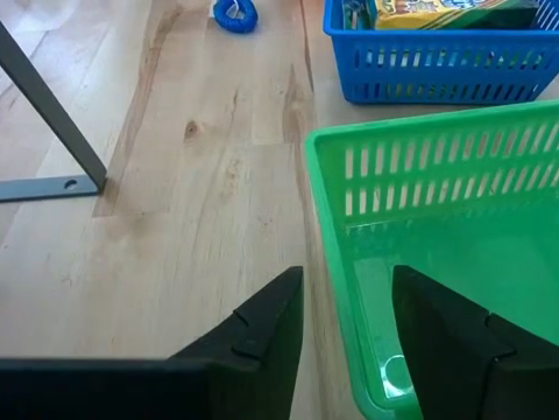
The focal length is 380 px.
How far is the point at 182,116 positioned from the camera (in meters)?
0.259

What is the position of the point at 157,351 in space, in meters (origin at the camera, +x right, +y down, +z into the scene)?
(-0.051, 0.060, 0.163)

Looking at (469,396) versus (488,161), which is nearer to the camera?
(469,396)

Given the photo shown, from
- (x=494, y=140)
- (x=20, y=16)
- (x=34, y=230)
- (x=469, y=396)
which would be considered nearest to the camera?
(x=469, y=396)

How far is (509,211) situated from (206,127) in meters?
0.186

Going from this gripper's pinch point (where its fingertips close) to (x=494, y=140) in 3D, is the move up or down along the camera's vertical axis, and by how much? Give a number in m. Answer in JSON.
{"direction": "up", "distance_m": 0.052}

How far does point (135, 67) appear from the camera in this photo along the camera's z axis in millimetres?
302

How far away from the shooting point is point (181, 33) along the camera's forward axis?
32.8 centimetres

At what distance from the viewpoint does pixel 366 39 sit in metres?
0.202

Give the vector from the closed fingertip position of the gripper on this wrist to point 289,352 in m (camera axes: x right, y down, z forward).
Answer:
(-0.018, 0.010, -0.029)

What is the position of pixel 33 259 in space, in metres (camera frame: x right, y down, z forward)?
(-0.123, 0.025, 0.200)

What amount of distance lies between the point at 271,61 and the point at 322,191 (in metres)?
0.189

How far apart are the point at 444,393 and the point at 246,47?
11.53 inches

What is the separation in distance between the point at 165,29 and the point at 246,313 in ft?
1.065

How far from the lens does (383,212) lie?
0.616ft

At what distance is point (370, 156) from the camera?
0.543 feet

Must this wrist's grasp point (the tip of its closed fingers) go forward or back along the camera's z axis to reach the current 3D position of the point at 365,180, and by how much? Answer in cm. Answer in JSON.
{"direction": "forward", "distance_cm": 6.7}

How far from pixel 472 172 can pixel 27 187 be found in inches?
9.65

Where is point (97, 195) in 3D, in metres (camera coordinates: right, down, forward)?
(-0.102, -0.008, 0.222)

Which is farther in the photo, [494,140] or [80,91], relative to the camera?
[80,91]

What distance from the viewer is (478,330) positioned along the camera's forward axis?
2.53 inches

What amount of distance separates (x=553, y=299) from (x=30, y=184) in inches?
11.08

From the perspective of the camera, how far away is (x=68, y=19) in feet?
1.183

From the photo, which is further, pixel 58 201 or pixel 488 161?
pixel 58 201

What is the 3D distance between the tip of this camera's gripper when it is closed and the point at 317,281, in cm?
6.8

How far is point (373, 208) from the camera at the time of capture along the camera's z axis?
0.610ft

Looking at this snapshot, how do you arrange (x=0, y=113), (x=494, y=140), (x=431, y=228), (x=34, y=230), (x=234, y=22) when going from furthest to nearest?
1. (x=234, y=22)
2. (x=0, y=113)
3. (x=34, y=230)
4. (x=431, y=228)
5. (x=494, y=140)
